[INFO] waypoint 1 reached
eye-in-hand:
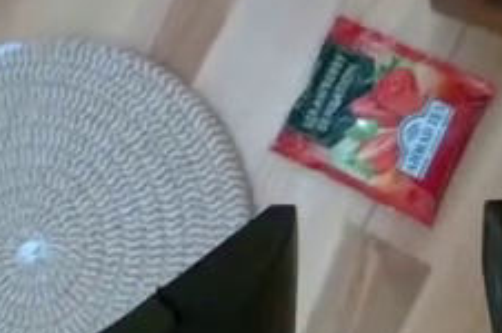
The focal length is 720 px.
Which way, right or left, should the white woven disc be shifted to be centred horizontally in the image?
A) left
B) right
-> B
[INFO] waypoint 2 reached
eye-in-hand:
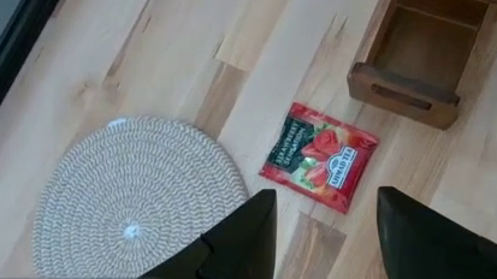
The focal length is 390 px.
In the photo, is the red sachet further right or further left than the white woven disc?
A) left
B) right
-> B
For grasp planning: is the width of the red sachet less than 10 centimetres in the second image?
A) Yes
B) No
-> A
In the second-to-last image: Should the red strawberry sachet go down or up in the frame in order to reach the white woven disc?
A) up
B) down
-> B
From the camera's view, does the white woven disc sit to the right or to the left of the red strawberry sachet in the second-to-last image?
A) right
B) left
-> B
